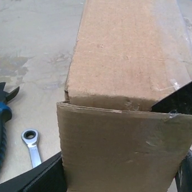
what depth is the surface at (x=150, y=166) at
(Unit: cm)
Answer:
approximately 11.9 centimetres
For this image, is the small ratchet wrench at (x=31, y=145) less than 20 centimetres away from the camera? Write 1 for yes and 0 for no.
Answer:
0
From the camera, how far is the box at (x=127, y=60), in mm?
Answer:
approximately 111 millimetres
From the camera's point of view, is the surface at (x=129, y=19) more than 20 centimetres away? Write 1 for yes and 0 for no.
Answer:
0
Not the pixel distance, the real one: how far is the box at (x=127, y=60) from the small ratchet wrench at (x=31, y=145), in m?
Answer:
approximately 0.211 metres
